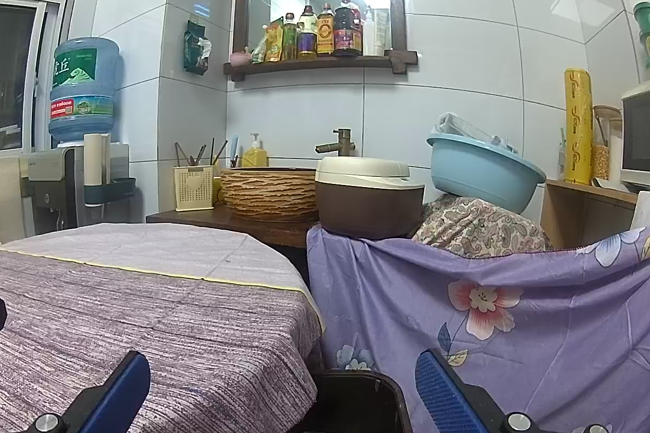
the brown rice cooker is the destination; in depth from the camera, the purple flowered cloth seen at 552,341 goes farther
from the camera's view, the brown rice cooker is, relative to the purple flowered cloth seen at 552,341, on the left.
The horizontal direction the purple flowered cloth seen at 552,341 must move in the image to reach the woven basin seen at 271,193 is left.
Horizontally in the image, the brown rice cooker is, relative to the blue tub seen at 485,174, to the left.
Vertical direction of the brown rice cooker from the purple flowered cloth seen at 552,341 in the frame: up
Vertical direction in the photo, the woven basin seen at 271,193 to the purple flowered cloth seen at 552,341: down.
